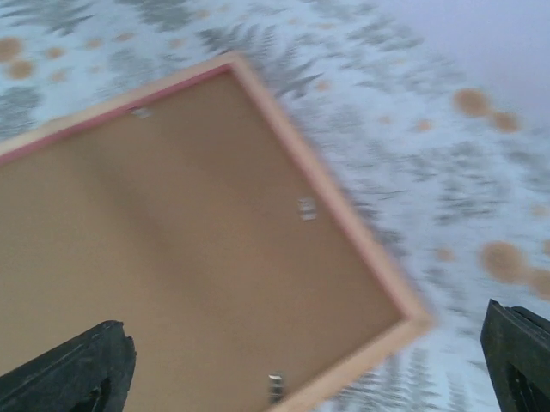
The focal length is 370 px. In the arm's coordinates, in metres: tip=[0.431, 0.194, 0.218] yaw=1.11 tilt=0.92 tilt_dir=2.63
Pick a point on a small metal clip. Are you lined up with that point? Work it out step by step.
Small metal clip: at (275, 377)
Where the gripper would land, going straight down: (294, 378)
Offset right in the image ≈ -0.015 m
Offset up in the image ≈ 0.000 m
Image right, in the arm's axes = (cos(yaw), sin(yaw)) = (cos(1.11), sin(1.11)) = (0.445, 0.896)
Image up, in the arm's axes = (-sin(yaw), cos(yaw)) = (-0.896, 0.445)
Move = offset right × image right + offset up × image up = -0.015 × (0.445, 0.896) + 0.000 × (-0.896, 0.445) = (-0.007, -0.013) m
Target = tip + move = (0.431, 0.194) + (-0.007, -0.013) = (0.424, 0.181) m
Distance to move = √((-0.007)² + (-0.013)²) = 0.015 m
Lined up (within 0.02 m)? 0.015 < 0.02, so yes
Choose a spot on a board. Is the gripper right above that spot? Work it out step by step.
Board: at (155, 215)
Where the gripper would land, going straight down: (294, 378)
Offset right in the image ≈ -0.126 m
Offset up in the image ≈ 0.130 m
Image right, in the arm's axes = (cos(yaw), sin(yaw)) = (cos(1.11), sin(1.11)) = (0.445, 0.896)
Image up, in the arm's axes = (-sin(yaw), cos(yaw)) = (-0.896, 0.445)
Move = offset right × image right + offset up × image up = -0.126 × (0.445, 0.896) + 0.130 × (-0.896, 0.445) = (-0.173, -0.055) m
Target = tip + move = (0.431, 0.194) + (-0.173, -0.055) = (0.258, 0.139) m
Distance to move = √((-0.173)² + (-0.055)²) = 0.182 m
Lined up (within 0.02 m)? 0.182 ≥ 0.02, so no
